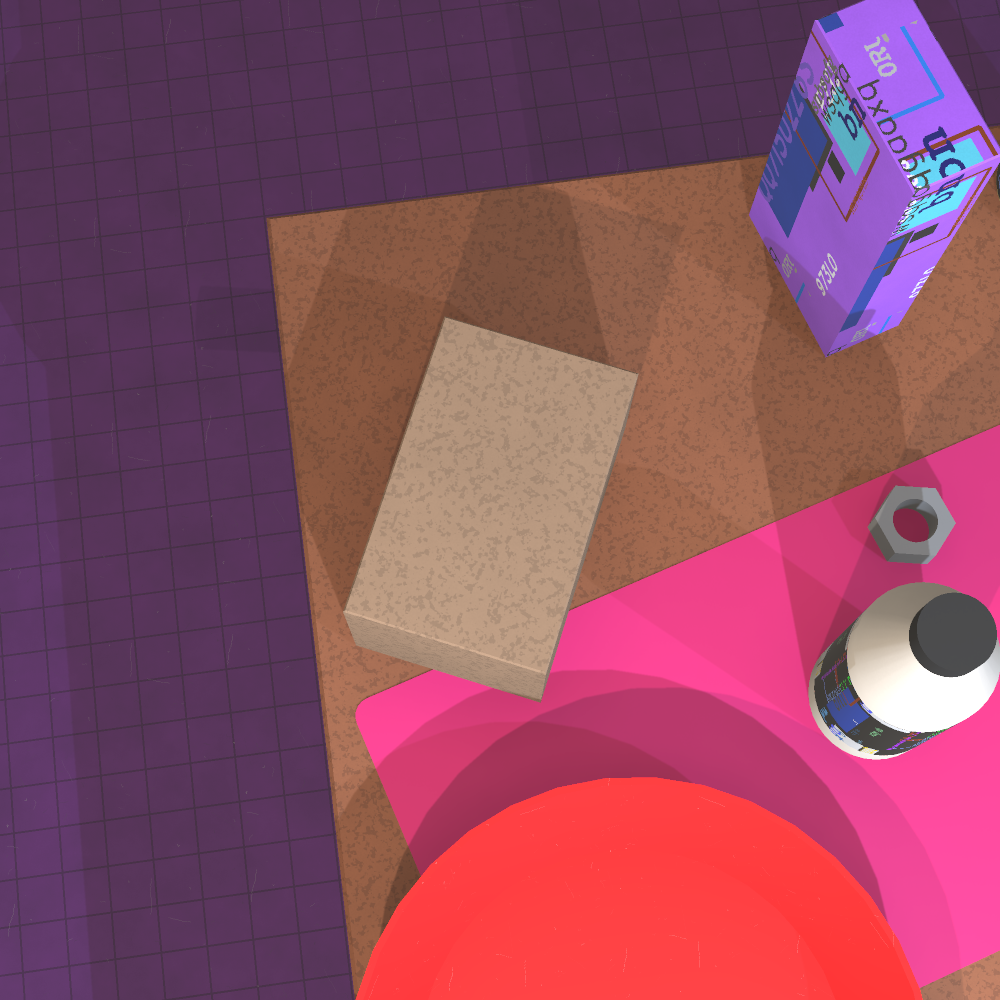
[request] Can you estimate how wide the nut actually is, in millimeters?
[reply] Around 33 millimetres, I'd say.
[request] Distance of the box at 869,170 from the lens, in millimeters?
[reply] About 693 millimetres from the camera.
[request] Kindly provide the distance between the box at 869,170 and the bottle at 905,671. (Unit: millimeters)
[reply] Approximately 199 millimetres.
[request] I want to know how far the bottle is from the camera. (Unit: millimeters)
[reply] Looks like 671 millimetres.
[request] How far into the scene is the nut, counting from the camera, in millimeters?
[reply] Estimated at 806 millimetres.
